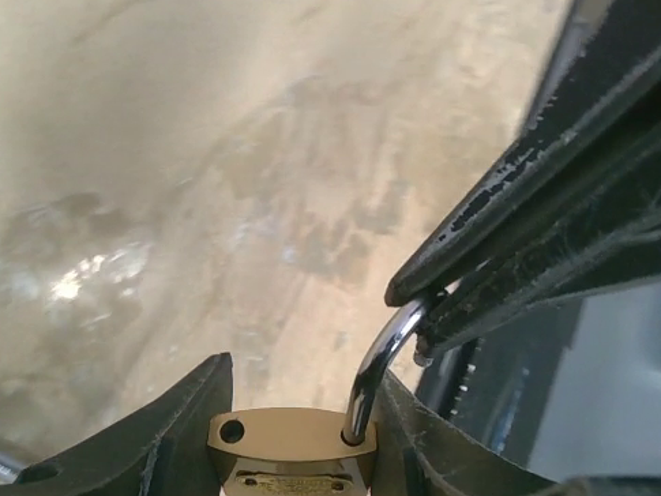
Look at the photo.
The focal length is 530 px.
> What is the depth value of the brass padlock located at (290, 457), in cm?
10.9 cm
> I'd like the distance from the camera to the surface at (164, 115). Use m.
0.195 m
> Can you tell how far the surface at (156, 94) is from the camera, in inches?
7.6 in
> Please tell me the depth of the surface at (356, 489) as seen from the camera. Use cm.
11.7 cm
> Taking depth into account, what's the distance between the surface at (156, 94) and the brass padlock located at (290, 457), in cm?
14.0 cm
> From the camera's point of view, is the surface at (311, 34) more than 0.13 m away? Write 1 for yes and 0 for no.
1
